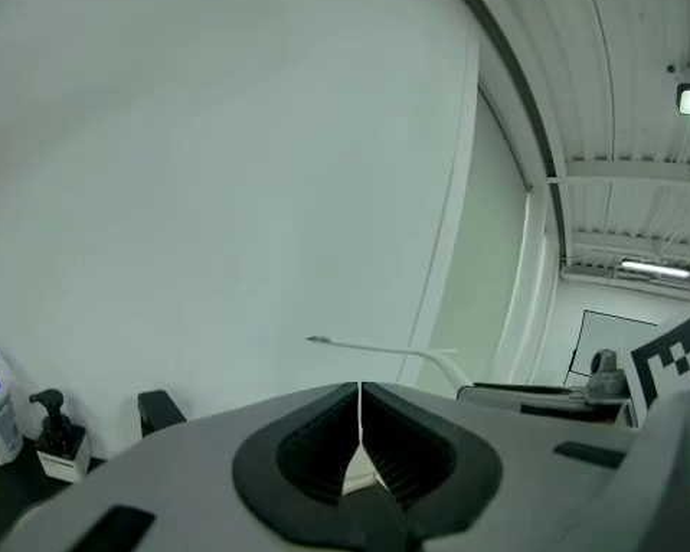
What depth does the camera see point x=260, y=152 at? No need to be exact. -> The camera's distance to point x=260, y=152 comes out to 28cm.
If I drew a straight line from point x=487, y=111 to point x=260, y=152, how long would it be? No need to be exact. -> The real-world distance between point x=487, y=111 and point x=260, y=152 is approximately 146cm.
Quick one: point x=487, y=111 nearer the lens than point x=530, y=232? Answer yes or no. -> Yes
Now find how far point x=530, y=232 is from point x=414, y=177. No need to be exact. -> The segment joining point x=414, y=177 and point x=530, y=232 has a length of 179cm.
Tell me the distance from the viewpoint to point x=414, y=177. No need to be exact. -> Relative to the camera, point x=414, y=177 sits at a depth of 46cm.
